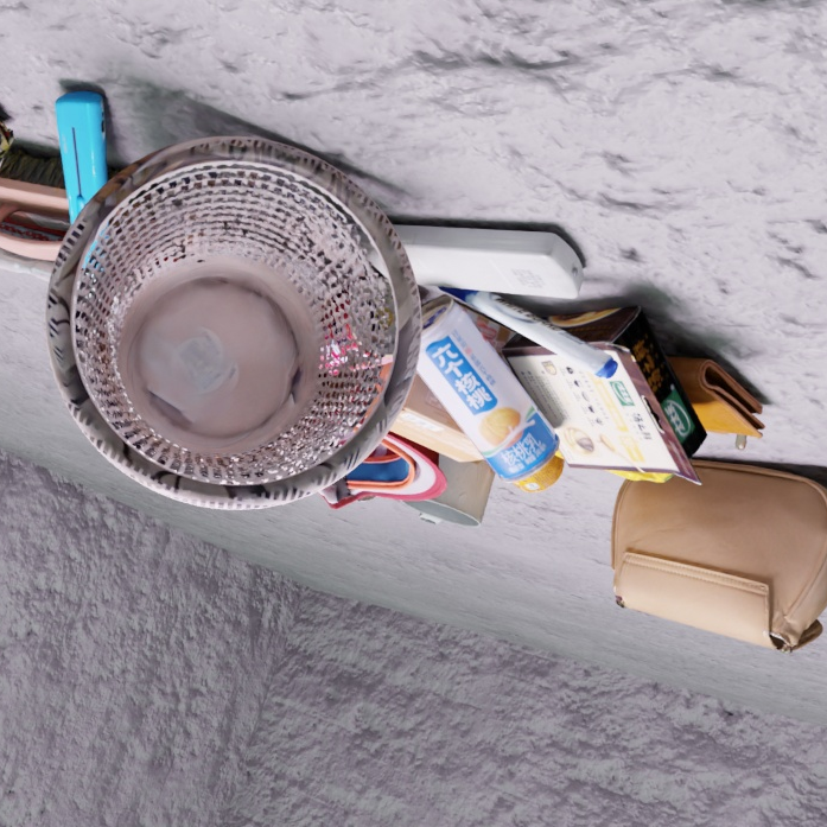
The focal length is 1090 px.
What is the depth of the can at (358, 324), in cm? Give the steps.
Edges: (381, 277), (381, 373)
Actual size parallel to the image plane ~ 7.4 cm
Size in the image = 373 - 277 = 96 px
Depth = focal length * actual size / size in the image = 1090 * 7.4 / 96 = 84.0 cm
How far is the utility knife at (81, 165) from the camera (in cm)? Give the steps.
Edges: (62, 94), (76, 219)
Actual size parallel to the image plane ~ 8.8 cm
Size in the image = sqrt((76 - 62)**2 + (219 - 94)**2) = 126 px
Depth = focal length * actual size / size in the image = 1090 * 8.8 / 126 = 76.1 cm
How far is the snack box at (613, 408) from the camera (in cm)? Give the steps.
Edges: (604, 309), (696, 483)
Actual size parallel to the image plane ~ 13.6 cm
Size in the image = sqrt((696 - 604)**2 + (483 - 309)**2) = 197 px
Depth = focal length * actual size / size in the image = 1090 * 13.6 / 197 = 75.2 cm
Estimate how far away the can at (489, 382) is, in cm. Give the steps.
Edges: (424, 308), (546, 488)
Actual size parallel to the image plane ~ 15.4 cm
Size in the image = sqrt((546 - 424)**2 + (488 - 308)**2) = 217 px
Depth = focal length * actual size / size in the image = 1090 * 15.4 / 217 = 77.4 cm
